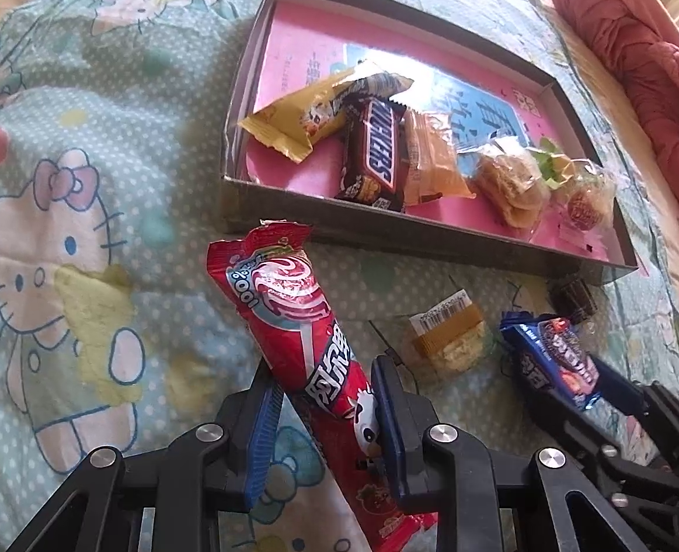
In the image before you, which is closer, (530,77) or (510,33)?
(530,77)

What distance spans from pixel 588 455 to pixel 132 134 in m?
0.27

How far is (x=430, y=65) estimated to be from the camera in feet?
0.85

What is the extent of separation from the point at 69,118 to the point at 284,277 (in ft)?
0.53

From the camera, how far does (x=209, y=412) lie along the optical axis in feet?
0.41

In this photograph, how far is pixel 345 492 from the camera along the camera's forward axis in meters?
0.10

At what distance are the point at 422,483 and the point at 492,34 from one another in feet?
1.57

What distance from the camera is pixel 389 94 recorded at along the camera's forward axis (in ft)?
0.66

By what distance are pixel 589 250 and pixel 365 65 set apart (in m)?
0.22

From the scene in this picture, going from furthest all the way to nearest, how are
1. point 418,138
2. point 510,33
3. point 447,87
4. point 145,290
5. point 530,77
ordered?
point 510,33, point 530,77, point 447,87, point 418,138, point 145,290

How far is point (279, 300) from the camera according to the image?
0.336ft

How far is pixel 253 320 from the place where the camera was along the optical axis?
0.10 metres

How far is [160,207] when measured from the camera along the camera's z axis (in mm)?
140

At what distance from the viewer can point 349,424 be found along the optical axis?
9.6cm

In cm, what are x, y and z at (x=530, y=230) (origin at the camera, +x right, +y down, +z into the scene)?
(12.5, -2.9, 21.2)

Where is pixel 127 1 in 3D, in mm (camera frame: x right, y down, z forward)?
(-160, -209, 178)

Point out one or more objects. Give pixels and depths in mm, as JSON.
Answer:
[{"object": "long red candy wrapper", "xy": [303, 332], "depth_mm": 101}, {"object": "cartoon-print bedsheet", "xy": [45, 134], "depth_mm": 127}]
